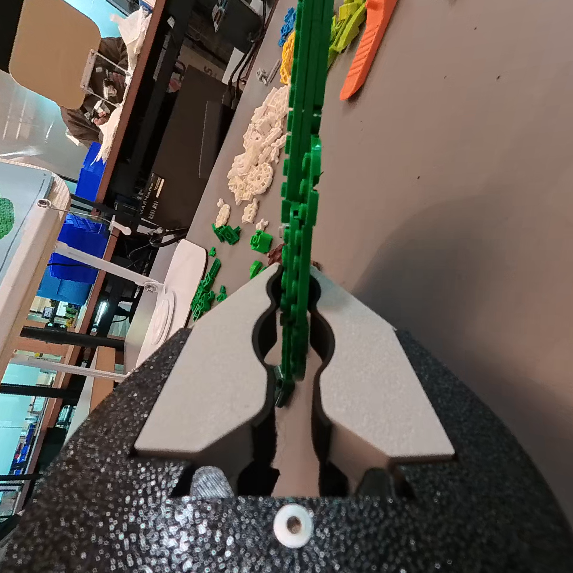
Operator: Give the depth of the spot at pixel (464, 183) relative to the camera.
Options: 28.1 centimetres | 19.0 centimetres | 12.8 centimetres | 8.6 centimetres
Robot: 12.8 centimetres
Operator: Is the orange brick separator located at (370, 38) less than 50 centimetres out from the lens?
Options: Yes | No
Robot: Yes
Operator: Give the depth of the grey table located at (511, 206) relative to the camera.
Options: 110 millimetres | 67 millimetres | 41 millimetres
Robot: 110 millimetres
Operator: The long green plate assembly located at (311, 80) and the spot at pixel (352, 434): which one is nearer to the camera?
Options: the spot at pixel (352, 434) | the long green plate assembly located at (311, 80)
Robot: the spot at pixel (352, 434)
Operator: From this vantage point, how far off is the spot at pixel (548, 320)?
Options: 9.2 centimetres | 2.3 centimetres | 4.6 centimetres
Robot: 9.2 centimetres
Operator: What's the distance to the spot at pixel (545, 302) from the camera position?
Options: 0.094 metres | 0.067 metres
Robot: 0.094 metres
